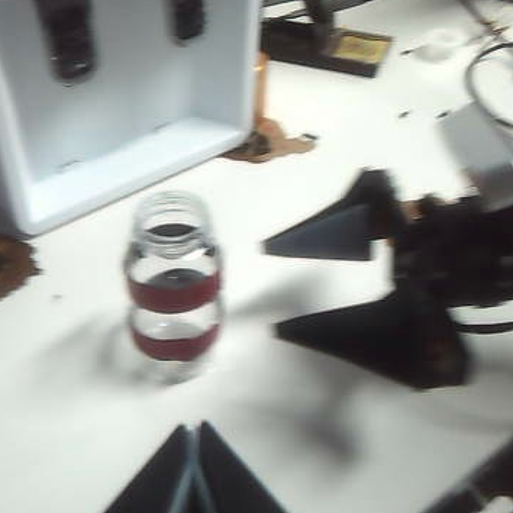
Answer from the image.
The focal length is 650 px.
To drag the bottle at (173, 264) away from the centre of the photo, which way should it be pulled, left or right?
left
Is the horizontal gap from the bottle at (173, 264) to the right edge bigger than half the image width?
yes
